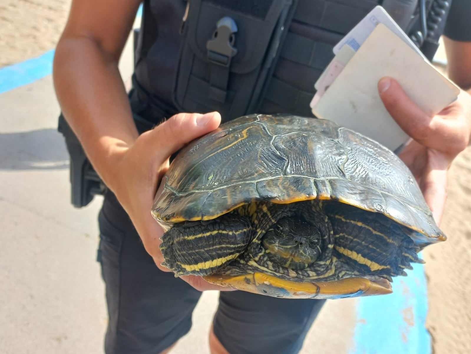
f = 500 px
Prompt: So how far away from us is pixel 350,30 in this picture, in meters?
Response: 0.377 m

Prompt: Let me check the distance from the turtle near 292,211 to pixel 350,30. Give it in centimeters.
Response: 14.7 cm

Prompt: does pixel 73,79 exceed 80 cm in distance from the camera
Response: no

